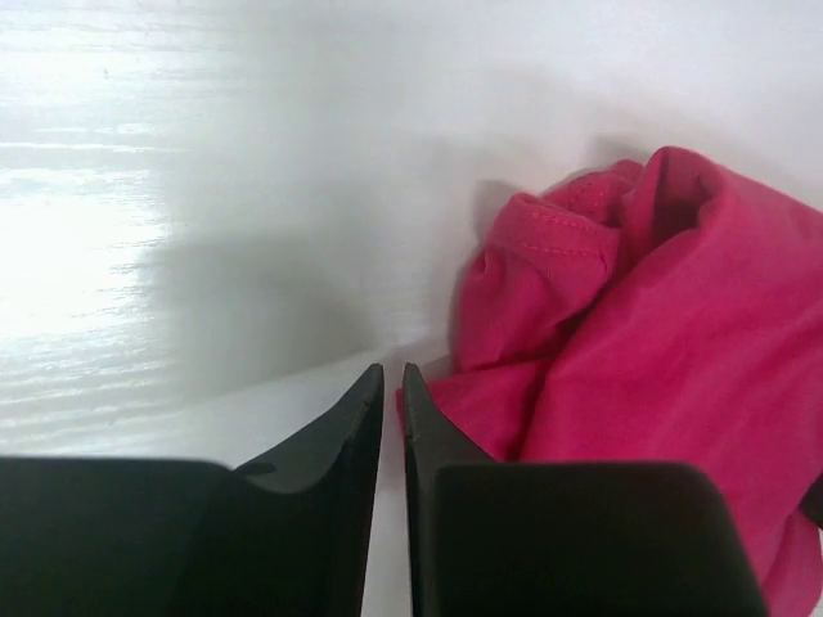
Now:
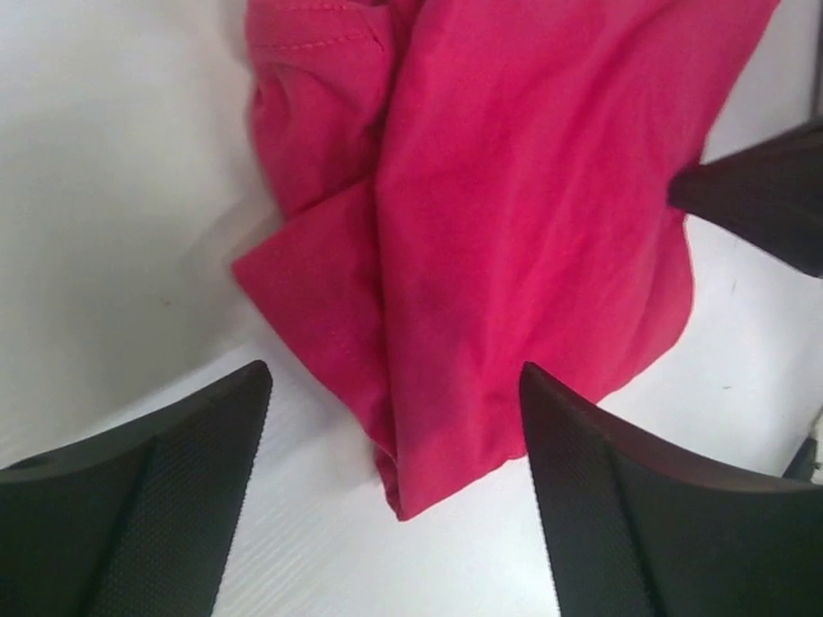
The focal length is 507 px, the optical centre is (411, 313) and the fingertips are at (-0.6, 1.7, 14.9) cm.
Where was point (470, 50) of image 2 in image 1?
[682, 291]
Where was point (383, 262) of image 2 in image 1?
[529, 441]
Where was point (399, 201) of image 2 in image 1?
[564, 392]
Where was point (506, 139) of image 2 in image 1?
[684, 370]
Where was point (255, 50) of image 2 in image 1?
[498, 237]
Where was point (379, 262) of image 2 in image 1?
[524, 439]
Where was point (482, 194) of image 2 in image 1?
[642, 412]
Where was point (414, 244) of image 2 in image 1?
[564, 436]
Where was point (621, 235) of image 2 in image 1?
[762, 499]
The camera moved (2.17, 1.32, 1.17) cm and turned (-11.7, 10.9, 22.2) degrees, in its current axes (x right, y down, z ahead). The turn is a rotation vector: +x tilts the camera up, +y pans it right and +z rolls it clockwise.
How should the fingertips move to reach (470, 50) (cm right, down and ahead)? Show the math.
Match in image 1: (682, 291)
Lens distortion: small
With the camera's turn undone = (682, 291) rotated by (11.7, -10.9, -22.2) degrees = (533, 111)
Parallax in x = 533 - 470 = 63 px
Pixels from centre = 533 - 411 = 122 px
Depth = (focal length * move right - pixels from centre * move ahead) / parallax = (507 * 2.17 - 122 * 1.17) / 63 = (1100.19 - 142.74) / 63 = 957.45 / 63 = 15.2 cm
Right of the camera = (x - centre x) * depth / focal length = (470 - 411) * 15.2 / 507 = 1.8 cm
Down from the camera = (y - centre y) * depth / focal length = (50 - 313) * 15.2 / 507 = -7.9 cm
Offset = (right, down, depth) - fingertips = (1.8, -7.9, 15.2) - (-0.6, 1.7, 14.9) = (2.4, -9.6, 0.3) cm
Would closing now pinch that exact spot? no
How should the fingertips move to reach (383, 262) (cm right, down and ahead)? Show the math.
Match in image 1: (529, 441)
Lens distortion: small
With the camera's turn undone = (529, 441) rotated by (11.7, -10.9, -22.2) degrees = (449, 302)
Parallax in x = 449 - 383 = 66 px
Pixels from centre = 449 - 411 = 38 px
Depth = (focal length * move right - pixels from centre * move ahead) / parallax = (507 * 2.17 - 38 * 1.17) / 66 = (1100.19 - 44.46) / 66 = 1055.73 / 66 = 16.0 cm
Right of the camera = (x - centre x) * depth / focal length = (383 - 411) * 16.0 / 507 = -0.9 cm
Down from the camera = (y - centre y) * depth / focal length = (262 - 313) * 16.0 / 507 = -1.6 cm
Offset = (right, down, depth) - fingertips = (-0.9, -1.6, 16.0) - (-0.6, 1.7, 14.9) = (-0.3, -3.3, 1.1) cm
Would closing now pinch that exact spot? no
